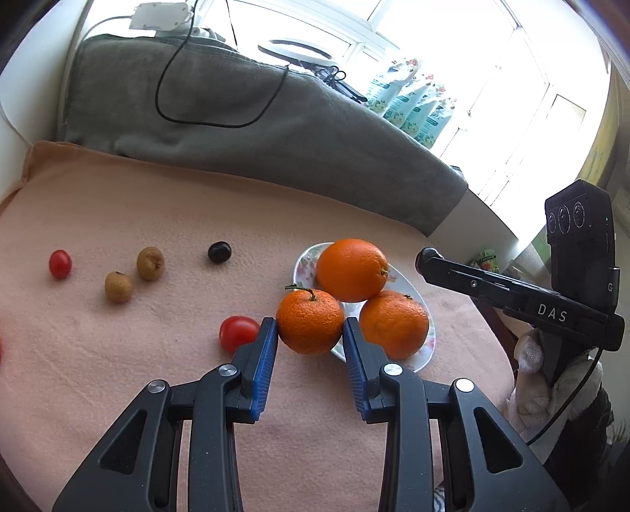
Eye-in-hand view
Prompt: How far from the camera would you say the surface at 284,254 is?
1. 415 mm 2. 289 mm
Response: 2

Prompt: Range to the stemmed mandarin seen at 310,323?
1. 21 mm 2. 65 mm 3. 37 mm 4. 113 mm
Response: 4

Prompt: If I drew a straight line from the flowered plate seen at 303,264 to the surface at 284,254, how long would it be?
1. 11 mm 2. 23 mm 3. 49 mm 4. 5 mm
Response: 3

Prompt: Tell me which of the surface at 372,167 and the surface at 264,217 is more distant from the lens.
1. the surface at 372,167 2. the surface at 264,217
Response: 1

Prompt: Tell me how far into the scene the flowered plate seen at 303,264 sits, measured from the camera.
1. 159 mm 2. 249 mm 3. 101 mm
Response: 2

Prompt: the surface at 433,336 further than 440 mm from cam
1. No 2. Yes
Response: 1

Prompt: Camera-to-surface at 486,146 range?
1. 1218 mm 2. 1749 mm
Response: 1

